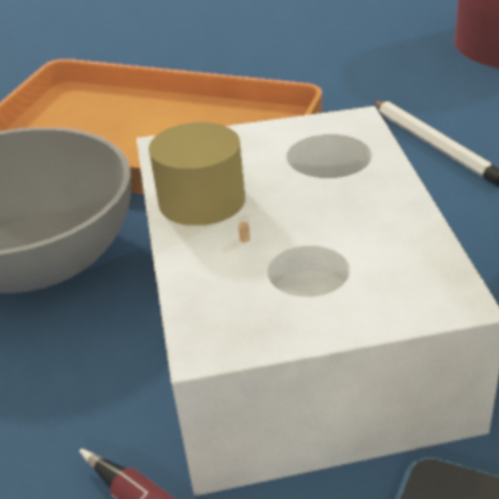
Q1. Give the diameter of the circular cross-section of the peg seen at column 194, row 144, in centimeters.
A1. Roughly 3.9 centimeters.

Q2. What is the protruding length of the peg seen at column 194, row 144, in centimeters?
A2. Roughly 2.8 centimeters.

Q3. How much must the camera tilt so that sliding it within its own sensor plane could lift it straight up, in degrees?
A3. Roughly 37°.

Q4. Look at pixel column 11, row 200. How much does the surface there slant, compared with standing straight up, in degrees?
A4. Roughly 44°.

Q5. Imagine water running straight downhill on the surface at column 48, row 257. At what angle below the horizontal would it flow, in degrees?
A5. Roughly 79°.

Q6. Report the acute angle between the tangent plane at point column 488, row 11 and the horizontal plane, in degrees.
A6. Roughly 90°.

